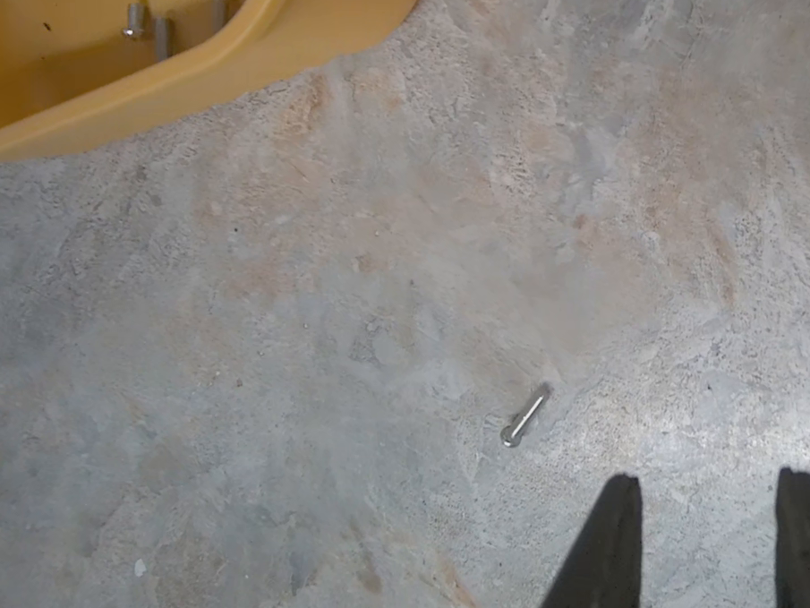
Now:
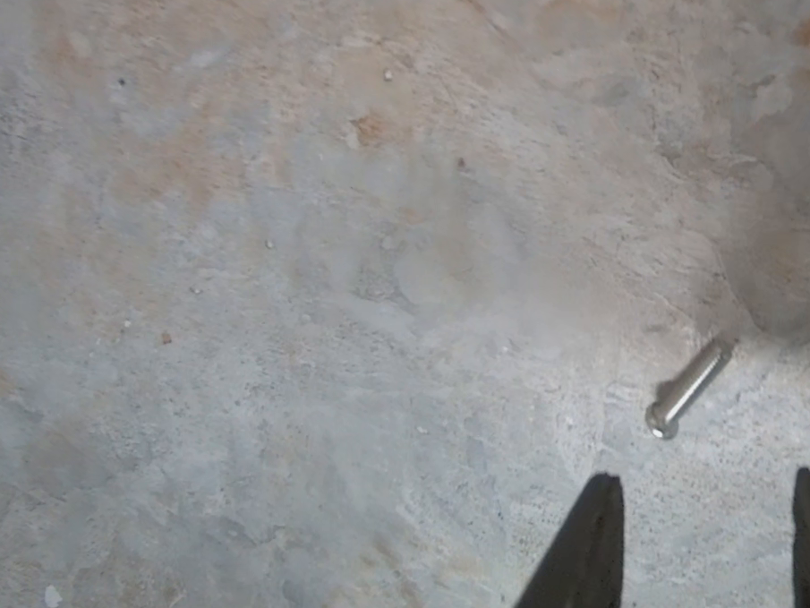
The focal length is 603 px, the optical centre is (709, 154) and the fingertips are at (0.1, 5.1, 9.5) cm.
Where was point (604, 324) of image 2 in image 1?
[484, 378]
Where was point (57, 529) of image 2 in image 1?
[152, 515]
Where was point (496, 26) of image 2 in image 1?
[431, 210]
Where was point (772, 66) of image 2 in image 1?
[564, 238]
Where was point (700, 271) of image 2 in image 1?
[533, 347]
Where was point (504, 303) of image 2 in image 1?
[431, 364]
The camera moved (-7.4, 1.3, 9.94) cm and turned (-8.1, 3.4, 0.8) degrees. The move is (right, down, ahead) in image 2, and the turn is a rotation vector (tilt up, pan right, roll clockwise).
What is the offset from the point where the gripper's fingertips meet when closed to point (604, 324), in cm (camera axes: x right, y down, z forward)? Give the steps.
Match in image 1: (484, 378)
Lens distortion: small
Without the rotation = (484, 378) rotated by (8.1, -3.4, -0.8) degrees = (455, 293)
Disparity in x = 455 - 604 = -149 px
Pixels from centre = 455 - 709 = -254 px
Depth = (focal length * move right - pixels from centre * move ahead) / disparity = (603 * (-7.4) - (-254) * 9.94) / (-149) = (-4462.2 - (-2524.76)) / (-149) = -1937.44 / (-149) = 13.0 cm
Right of the camera ~ -2.2 cm
Down from the camera ~ 3.4 cm
Offset = (right, down, depth) - fingertips = (-2.2, 3.4, 13.0) - (0.1, 5.1, 9.5) = (-2.3, -1.7, 3.5) cm
Would the fingertips close on that exact spot? no
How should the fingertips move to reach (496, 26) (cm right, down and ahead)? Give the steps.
Match in image 1: (431, 210)
Lens distortion: small
Without the rotation = (431, 210) rotated by (8.1, -3.4, -0.8) degrees = (388, 129)
Disparity in x = 388 - 496 = -108 px
Pixels from centre = 388 - 709 = -321 px
Depth = (focal length * move right - pixels from centre * move ahead) / disparity = (603 * (-7.4) - (-321) * 9.94) / (-108) = (-4462.2 - (-3190.74)) / (-108) = -1271.46 / (-108) = 11.8 cm
Right of the camera ~ -4.2 cm
Down from the camera ~ -2.3 cm
Offset = (right, down, depth) - fingertips = (-4.2, -2.3, 11.8) - (0.1, 5.1, 9.5) = (-4.3, -7.4, 2.3) cm
Would the fingertips close on that exact spot? no
